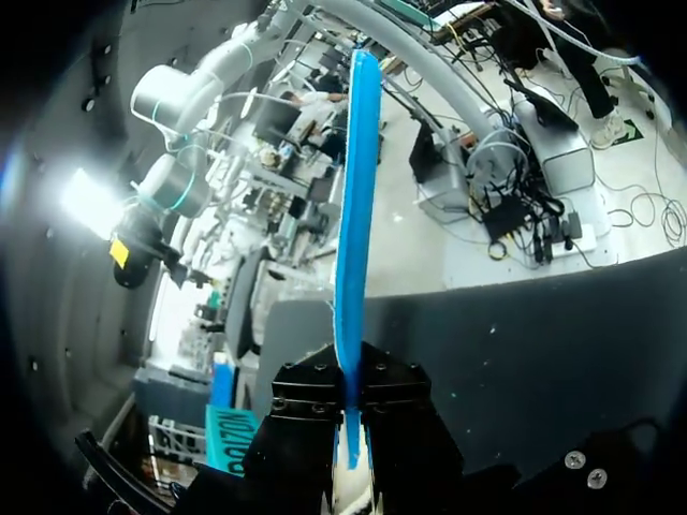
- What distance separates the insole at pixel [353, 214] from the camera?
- 0.07 m
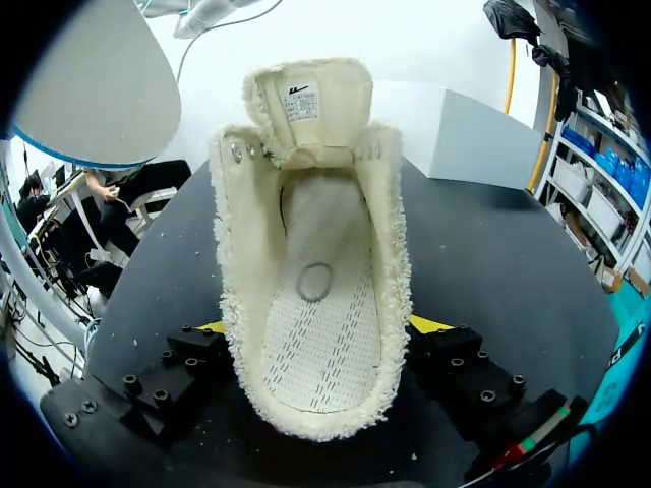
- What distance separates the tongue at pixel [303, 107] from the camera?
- 0.14 m
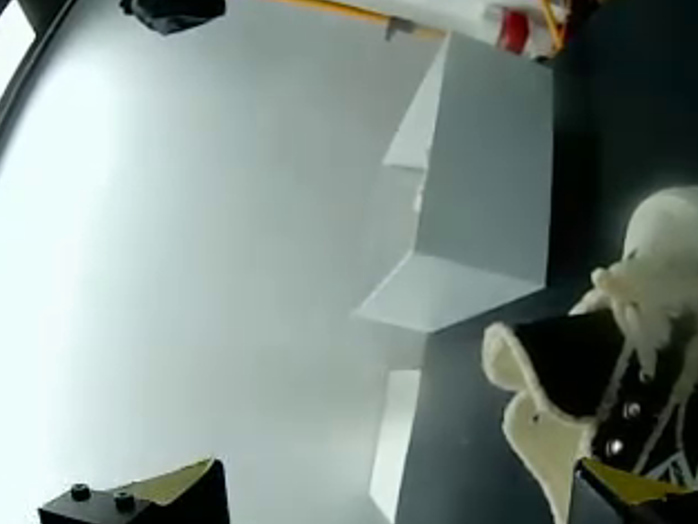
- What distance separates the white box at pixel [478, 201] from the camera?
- 0.45 m
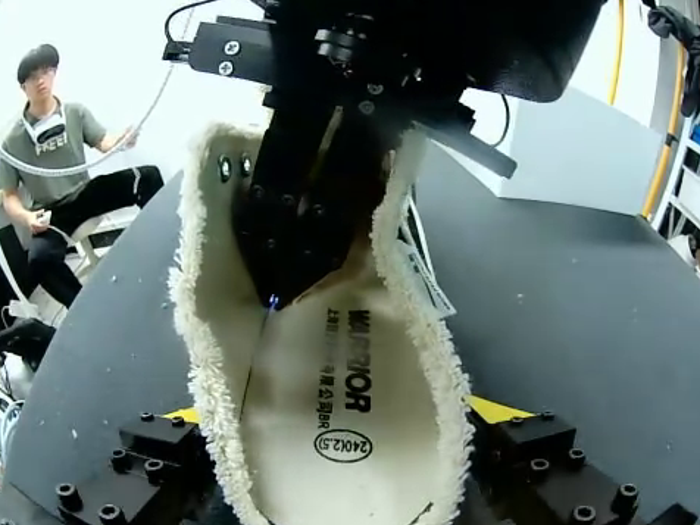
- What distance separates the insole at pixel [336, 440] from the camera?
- 0.08 m
